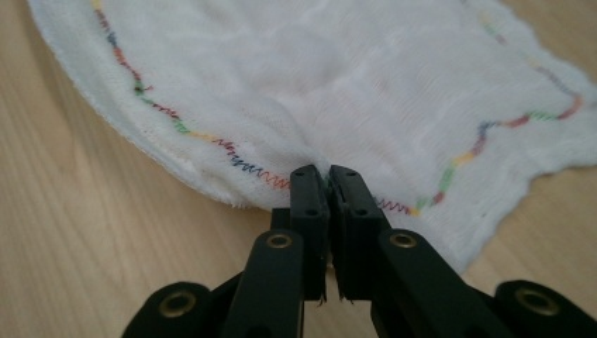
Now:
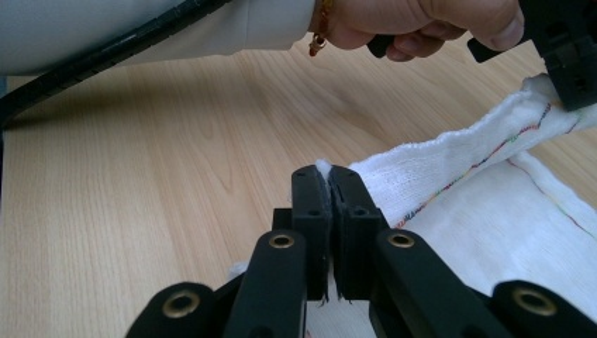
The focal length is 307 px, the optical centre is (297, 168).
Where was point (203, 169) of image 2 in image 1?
out of view
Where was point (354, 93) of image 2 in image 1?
out of view
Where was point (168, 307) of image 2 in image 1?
on the gripper
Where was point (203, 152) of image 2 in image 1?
out of view
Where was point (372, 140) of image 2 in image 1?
out of view
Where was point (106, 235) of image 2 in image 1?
out of view
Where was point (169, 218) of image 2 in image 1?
out of view
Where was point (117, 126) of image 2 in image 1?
out of view
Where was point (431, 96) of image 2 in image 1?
out of view
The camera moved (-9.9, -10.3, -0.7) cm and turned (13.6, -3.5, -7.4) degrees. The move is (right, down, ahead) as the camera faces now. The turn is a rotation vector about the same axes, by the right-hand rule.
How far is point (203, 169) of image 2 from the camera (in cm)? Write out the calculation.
Same point in image 1: out of view, so can't triangulate
Estimated depth ≈ 21.0 cm
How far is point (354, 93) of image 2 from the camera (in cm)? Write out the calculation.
Same point in image 1: out of view, so can't triangulate
Estimated depth ≈ 28.1 cm
